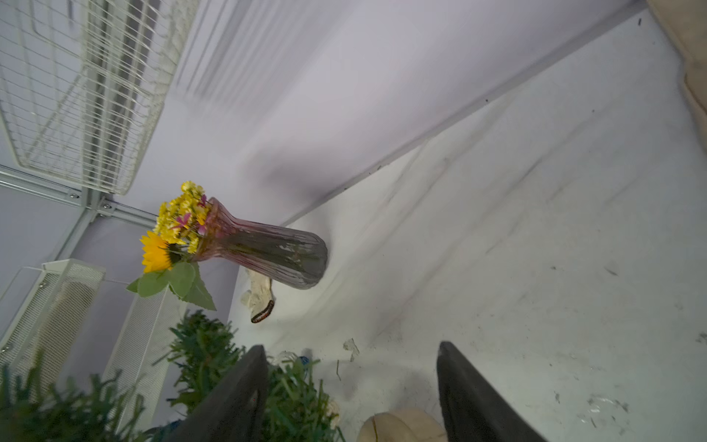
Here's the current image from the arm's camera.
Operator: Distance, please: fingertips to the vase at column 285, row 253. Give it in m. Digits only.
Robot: 0.35
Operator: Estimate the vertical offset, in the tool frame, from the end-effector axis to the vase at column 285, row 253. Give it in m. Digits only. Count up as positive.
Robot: -0.16
